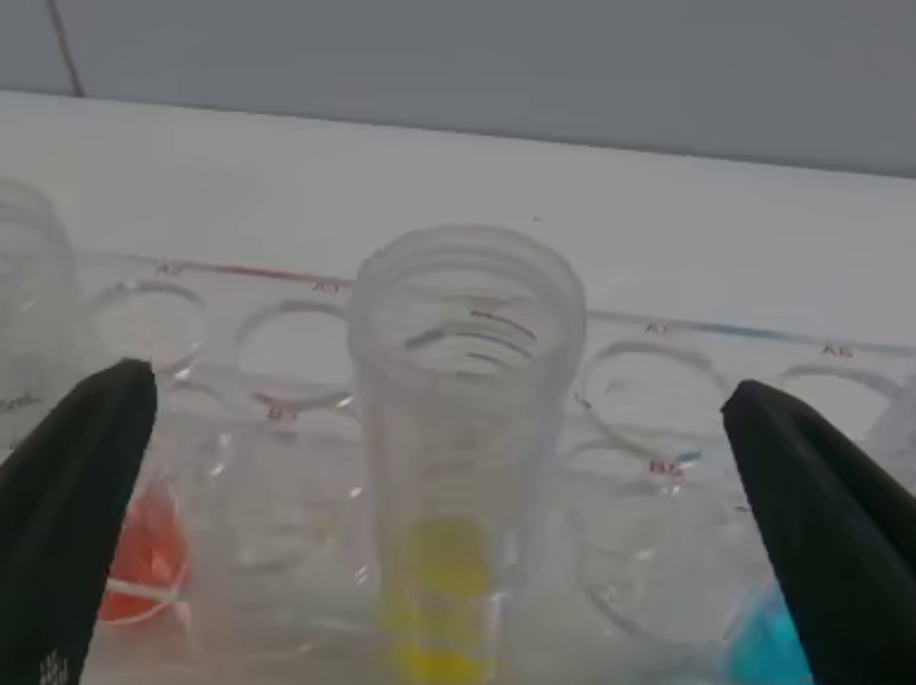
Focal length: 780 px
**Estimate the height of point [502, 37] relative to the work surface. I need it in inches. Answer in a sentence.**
It's 2 inches up.

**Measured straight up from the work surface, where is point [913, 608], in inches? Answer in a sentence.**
Its height is 5 inches.

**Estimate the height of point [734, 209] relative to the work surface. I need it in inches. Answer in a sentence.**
It's 0 inches up.

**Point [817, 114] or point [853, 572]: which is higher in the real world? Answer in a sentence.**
It's point [853, 572].

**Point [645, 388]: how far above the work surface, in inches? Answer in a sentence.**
It's 0 inches up.

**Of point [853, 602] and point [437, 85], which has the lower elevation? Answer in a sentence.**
Point [437, 85] is lower.

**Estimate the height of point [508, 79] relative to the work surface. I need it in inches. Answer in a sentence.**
Its height is 1 inch.

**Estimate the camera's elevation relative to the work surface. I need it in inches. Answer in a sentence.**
The camera is at 8 inches.

